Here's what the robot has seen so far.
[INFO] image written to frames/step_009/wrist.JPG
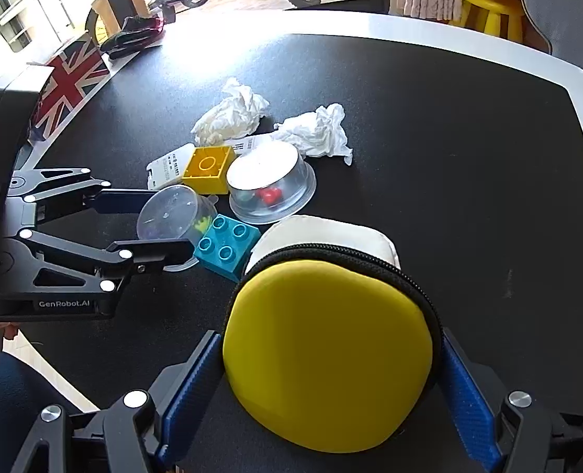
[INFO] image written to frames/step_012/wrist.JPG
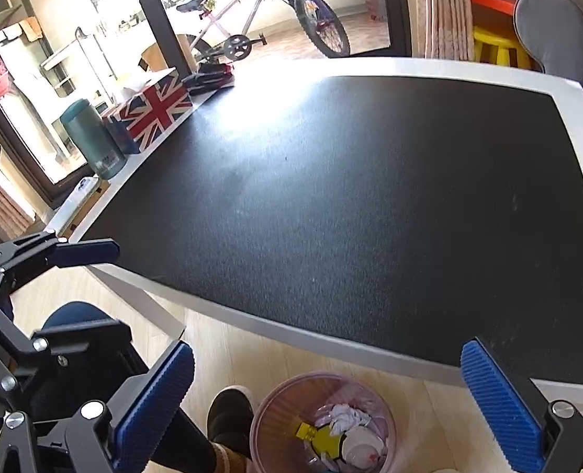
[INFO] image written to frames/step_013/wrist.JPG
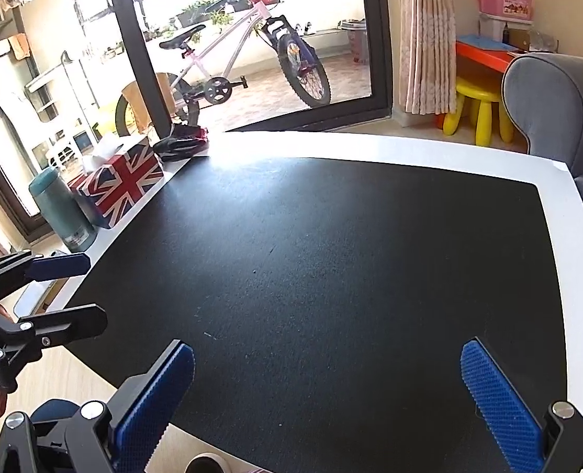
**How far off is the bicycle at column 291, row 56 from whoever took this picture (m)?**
1.547m

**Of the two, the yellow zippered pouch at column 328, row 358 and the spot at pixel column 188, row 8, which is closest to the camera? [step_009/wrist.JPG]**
the yellow zippered pouch at column 328, row 358

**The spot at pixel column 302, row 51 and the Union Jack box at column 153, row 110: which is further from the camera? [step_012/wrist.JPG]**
the spot at pixel column 302, row 51

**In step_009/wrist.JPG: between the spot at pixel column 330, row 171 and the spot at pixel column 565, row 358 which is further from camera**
the spot at pixel column 330, row 171

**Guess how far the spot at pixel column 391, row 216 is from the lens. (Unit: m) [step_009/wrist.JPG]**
0.200m

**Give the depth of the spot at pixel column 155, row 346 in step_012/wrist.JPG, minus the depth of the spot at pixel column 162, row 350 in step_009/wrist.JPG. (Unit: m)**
0.639m

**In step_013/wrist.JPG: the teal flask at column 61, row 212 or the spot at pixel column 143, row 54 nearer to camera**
the teal flask at column 61, row 212

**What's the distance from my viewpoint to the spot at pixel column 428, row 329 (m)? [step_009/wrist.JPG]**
0.091m

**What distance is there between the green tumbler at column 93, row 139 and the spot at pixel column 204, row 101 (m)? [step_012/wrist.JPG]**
0.246m

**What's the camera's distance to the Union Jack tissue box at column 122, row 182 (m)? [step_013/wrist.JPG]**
0.529m

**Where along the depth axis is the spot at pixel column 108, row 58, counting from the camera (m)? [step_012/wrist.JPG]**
2.421m

